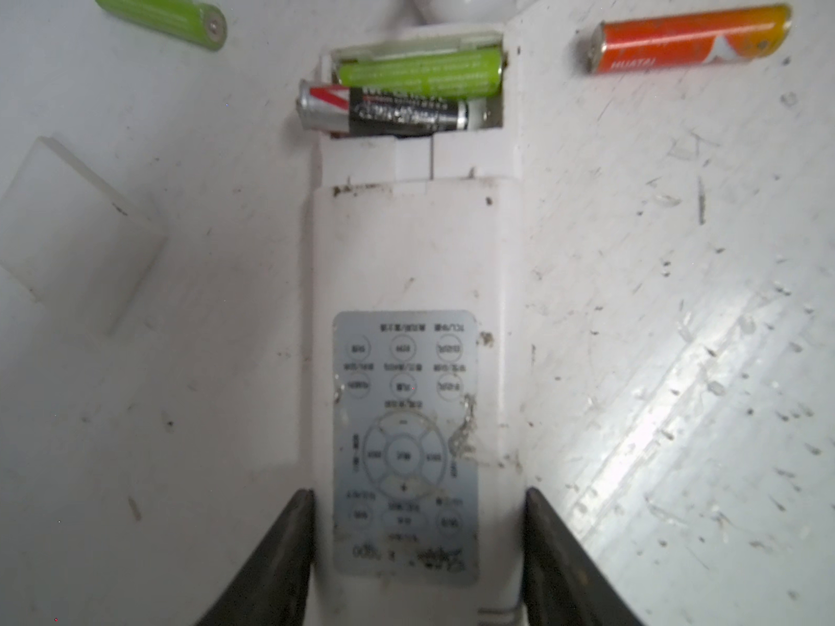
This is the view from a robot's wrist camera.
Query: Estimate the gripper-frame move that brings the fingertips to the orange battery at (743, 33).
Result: 0.078 metres right, then 0.104 metres up, then 0.038 metres forward
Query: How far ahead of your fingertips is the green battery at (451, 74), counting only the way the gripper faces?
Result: 0.041 metres
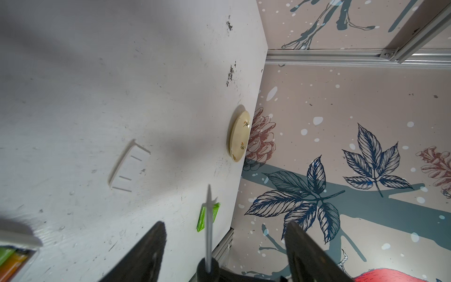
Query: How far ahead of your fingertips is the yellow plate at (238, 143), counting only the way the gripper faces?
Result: 0.393 metres
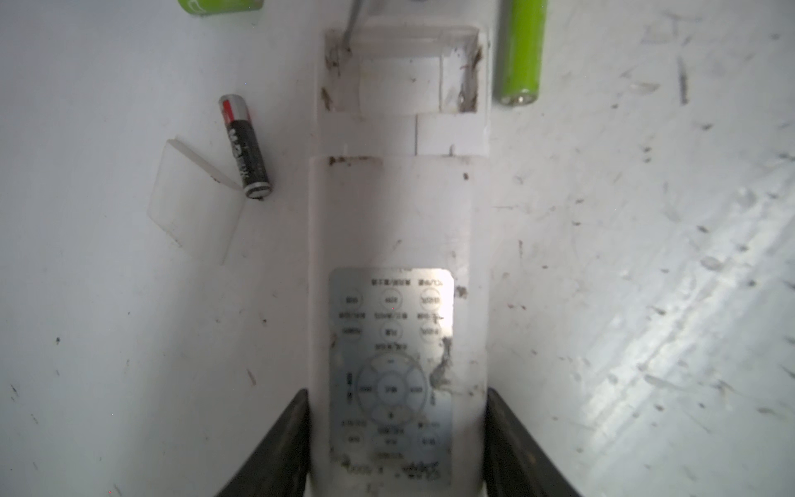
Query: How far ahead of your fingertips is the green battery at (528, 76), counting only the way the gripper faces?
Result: 0.028 metres
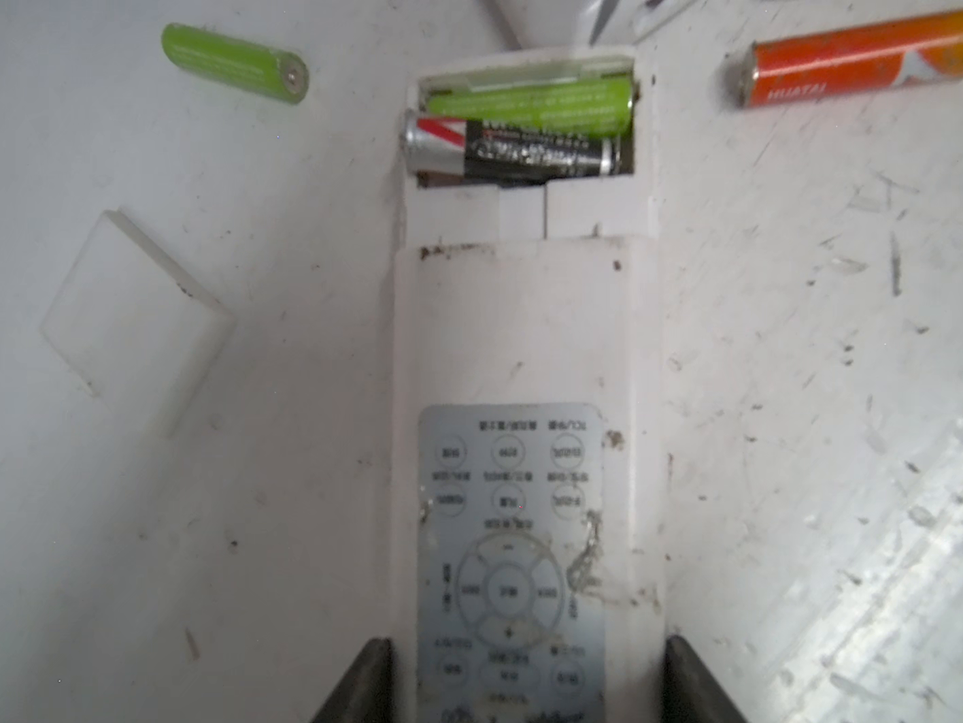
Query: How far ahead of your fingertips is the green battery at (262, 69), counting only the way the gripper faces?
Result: 0.079 metres
